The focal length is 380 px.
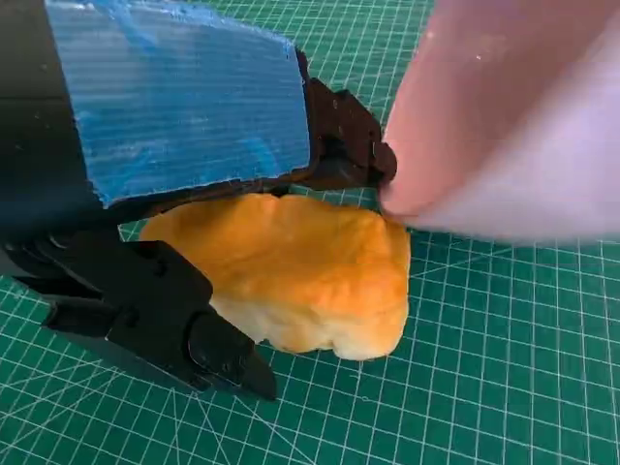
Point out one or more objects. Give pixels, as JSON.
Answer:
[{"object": "bread", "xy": [291, 272]}]

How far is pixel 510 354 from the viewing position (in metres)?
0.156

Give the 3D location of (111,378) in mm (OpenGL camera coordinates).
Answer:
(-88, -64, -168)

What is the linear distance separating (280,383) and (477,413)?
79 mm

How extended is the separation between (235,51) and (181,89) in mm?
14

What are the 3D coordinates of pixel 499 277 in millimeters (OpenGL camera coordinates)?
(87, -19, -173)

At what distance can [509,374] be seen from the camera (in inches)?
6.01

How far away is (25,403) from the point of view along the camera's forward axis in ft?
0.546

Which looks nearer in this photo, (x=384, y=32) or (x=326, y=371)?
(x=326, y=371)

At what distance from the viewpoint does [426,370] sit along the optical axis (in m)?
0.157

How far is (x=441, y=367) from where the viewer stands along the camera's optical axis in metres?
0.157

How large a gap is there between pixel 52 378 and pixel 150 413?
52mm

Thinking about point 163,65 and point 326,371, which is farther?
point 326,371

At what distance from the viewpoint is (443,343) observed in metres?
0.161

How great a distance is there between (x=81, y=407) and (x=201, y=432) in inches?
2.21

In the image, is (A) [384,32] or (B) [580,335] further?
(A) [384,32]

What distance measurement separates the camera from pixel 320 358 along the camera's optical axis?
0.536 feet

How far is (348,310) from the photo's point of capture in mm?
116
